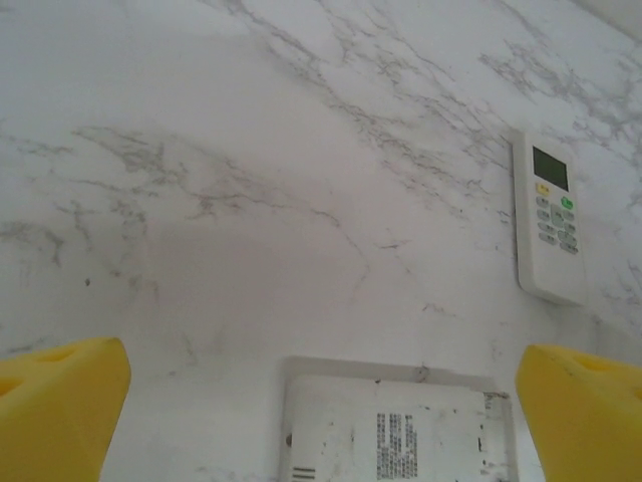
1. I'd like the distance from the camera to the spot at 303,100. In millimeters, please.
The depth is 235 mm.
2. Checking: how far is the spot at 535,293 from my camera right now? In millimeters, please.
About 257 mm.
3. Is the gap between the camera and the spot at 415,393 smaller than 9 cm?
Nope
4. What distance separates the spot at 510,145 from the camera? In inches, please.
I'd estimate 12.3 in.
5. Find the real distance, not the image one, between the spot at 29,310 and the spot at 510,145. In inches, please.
About 12.8 in apart.
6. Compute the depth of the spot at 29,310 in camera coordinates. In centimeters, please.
That's 14.4 cm.
